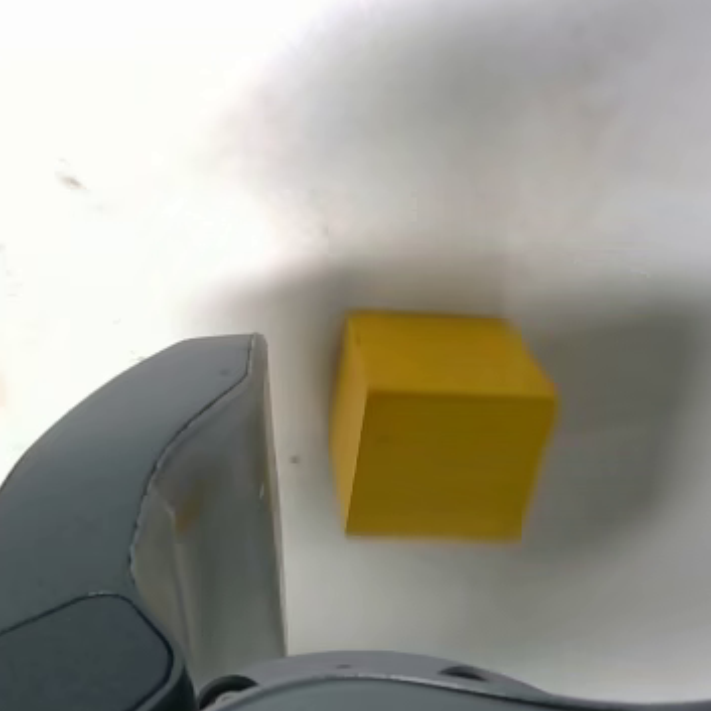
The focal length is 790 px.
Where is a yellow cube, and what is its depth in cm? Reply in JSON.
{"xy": [446, 399], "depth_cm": 15.9}
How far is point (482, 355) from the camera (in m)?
0.174
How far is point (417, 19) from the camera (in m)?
0.157
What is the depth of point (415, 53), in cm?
16.1
